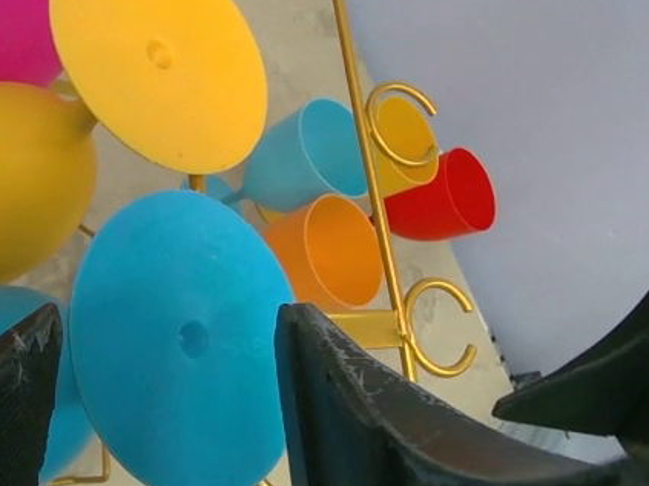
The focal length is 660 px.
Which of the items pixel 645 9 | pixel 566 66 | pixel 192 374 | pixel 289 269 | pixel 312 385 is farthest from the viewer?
pixel 566 66

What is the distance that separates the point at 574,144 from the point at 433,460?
82.5 cm

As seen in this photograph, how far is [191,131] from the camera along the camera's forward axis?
17.8 centimetres

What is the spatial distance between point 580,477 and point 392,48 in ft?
3.029

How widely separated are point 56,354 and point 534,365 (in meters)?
0.907

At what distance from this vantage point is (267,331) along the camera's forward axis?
177 mm

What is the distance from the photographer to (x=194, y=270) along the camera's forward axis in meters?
0.164

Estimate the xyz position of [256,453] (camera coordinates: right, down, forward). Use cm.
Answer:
(-1.7, 5.1, 16.2)

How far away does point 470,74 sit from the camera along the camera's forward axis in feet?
2.863

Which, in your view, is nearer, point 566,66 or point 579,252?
point 566,66

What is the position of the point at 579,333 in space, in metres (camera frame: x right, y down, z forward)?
(0.318, 0.114, 0.910)

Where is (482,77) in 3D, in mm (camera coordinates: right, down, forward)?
(194, -210, 863)

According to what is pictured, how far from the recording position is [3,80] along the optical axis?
243 mm

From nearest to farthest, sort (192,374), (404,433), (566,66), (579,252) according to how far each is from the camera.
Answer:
(404,433) → (192,374) → (566,66) → (579,252)

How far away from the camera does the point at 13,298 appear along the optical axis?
223 millimetres

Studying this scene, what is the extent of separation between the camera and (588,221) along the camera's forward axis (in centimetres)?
85.4

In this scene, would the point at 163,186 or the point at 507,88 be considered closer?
the point at 163,186

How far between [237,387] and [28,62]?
0.537ft

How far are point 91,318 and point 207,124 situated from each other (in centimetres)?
6.9

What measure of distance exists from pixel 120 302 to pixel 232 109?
73 millimetres

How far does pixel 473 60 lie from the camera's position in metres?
0.863

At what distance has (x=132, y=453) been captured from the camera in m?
0.139

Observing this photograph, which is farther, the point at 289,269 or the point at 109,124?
the point at 289,269
